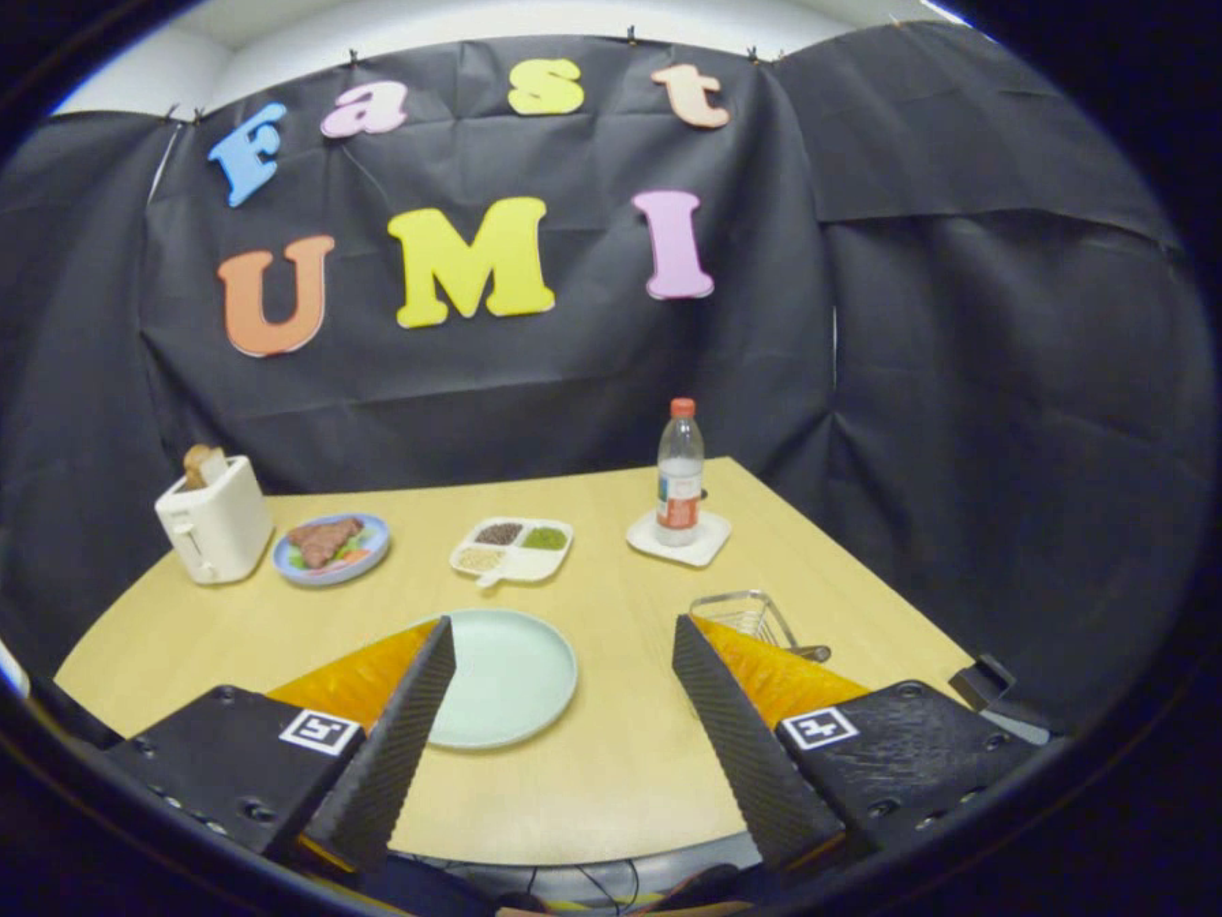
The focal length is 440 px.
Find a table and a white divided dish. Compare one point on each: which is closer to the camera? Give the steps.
Table: at (630, 752), depth ≈ 26.1 cm
White divided dish: at (512, 549), depth ≈ 60.9 cm
Compare the depths: 26.1 < 60.9
Closer to the camera: table
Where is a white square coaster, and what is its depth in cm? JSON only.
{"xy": [690, 554], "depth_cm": 56.3}
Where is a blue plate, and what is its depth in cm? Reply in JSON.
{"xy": [332, 549], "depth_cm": 57.0}
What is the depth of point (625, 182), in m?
0.88
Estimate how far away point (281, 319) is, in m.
0.81
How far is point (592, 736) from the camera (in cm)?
28.5
